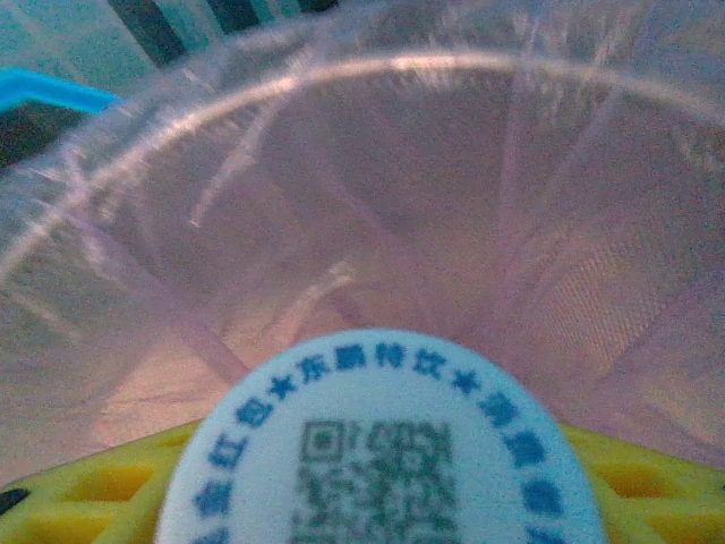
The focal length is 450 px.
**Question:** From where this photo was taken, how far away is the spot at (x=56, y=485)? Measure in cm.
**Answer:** 6.4 cm or so.

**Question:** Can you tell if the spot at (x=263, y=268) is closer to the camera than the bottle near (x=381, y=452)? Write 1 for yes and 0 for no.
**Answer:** 0

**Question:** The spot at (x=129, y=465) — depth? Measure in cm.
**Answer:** 7.0 cm from the camera.

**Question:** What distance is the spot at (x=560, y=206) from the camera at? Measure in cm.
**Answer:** Close to 15.4 cm.

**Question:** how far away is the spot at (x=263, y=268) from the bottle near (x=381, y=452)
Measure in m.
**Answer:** Estimated: 0.159 m.

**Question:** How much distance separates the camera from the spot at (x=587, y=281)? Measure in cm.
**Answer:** Depth: 16.9 cm.

